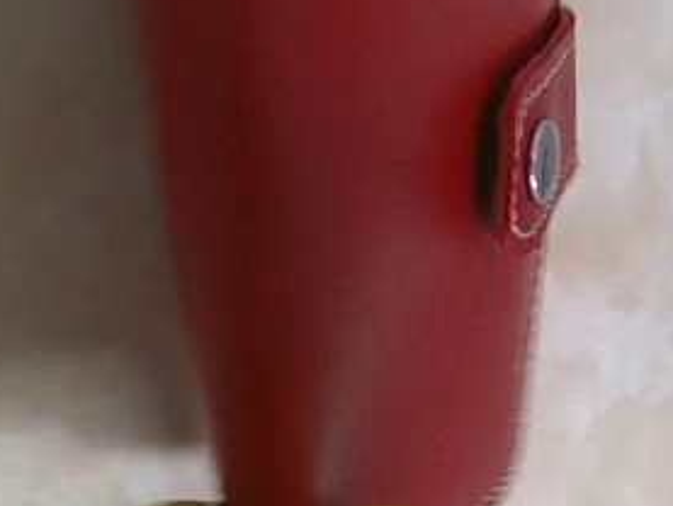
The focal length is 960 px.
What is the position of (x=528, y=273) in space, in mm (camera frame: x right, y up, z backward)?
(30, -3, -151)

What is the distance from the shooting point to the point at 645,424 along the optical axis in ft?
0.62

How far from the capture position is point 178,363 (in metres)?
0.12

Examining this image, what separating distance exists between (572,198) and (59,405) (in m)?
0.09

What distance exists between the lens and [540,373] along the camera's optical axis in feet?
0.55

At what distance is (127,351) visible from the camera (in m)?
0.12

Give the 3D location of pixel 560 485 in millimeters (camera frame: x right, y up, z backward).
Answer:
(40, -41, -177)

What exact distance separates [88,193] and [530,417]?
9.1 centimetres

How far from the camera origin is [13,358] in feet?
0.36

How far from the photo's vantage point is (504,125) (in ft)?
0.40

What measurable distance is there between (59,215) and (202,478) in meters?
0.04

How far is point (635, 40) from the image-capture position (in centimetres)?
16.4

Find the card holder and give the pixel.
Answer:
(343, 98)

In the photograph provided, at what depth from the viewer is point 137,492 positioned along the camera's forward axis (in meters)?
0.12
